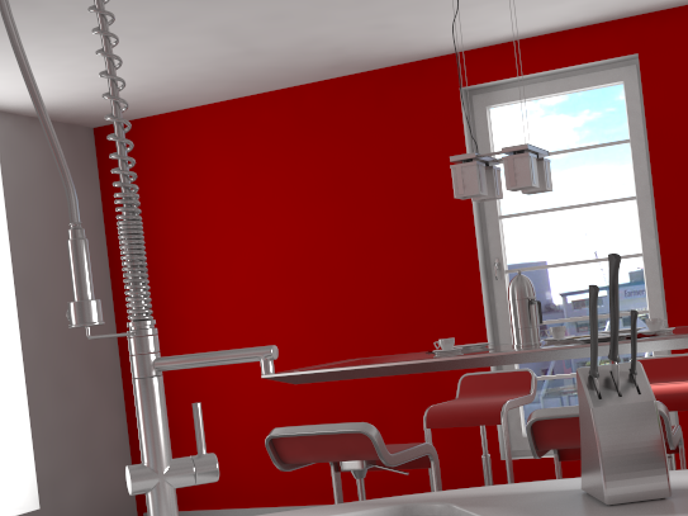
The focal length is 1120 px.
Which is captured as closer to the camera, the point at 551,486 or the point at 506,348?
the point at 551,486

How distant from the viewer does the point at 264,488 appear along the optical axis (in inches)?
270

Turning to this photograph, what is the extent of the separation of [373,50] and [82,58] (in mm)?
1510

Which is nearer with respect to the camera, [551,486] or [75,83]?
[551,486]

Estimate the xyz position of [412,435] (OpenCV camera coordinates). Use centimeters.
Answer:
(40, 103, 646)

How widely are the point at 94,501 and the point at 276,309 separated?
1.63 metres

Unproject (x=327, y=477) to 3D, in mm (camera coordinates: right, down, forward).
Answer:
(-99, 1315, 6687)

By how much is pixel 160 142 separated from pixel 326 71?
4.29 ft

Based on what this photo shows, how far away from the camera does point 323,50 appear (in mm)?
5995

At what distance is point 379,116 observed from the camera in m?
6.56

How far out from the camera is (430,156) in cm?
642

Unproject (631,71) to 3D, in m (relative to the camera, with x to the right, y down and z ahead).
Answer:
(1.55, -1.00, 6.05)

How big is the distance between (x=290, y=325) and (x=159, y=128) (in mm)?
1531

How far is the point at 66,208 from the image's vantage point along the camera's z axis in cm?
706

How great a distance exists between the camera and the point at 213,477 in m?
1.56

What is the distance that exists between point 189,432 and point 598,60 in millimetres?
3360

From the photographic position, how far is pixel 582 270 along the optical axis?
243 inches

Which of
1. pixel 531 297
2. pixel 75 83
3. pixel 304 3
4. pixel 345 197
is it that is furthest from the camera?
pixel 345 197

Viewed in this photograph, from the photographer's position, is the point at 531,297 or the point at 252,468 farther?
the point at 252,468

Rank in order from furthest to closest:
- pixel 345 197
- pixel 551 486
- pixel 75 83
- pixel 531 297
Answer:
1. pixel 345 197
2. pixel 75 83
3. pixel 531 297
4. pixel 551 486

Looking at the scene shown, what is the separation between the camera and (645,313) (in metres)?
6.01

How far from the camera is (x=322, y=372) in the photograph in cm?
412

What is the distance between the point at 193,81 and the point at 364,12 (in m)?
1.43
